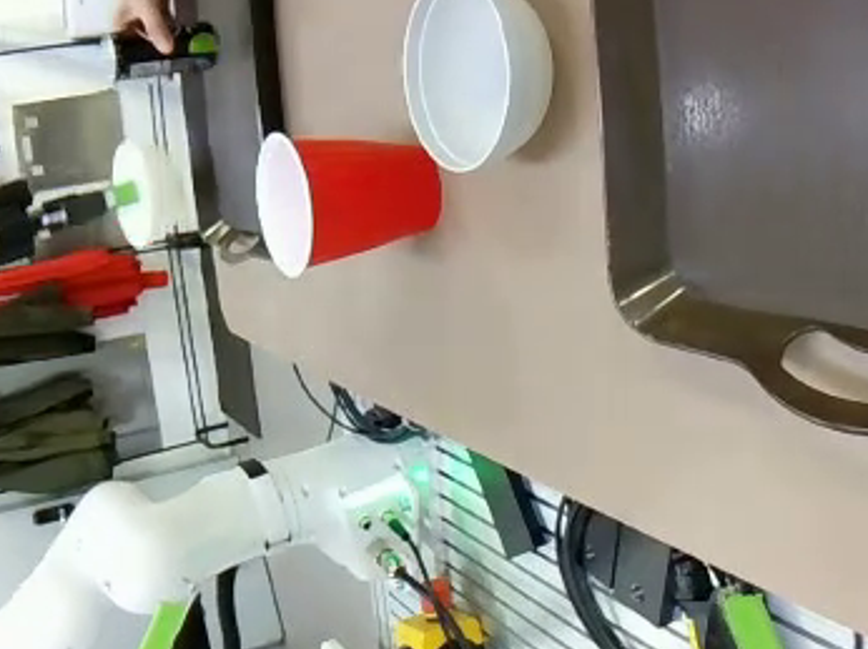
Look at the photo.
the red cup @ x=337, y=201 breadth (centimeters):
7.5
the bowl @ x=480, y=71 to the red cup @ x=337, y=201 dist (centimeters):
12.2
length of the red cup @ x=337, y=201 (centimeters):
13.0
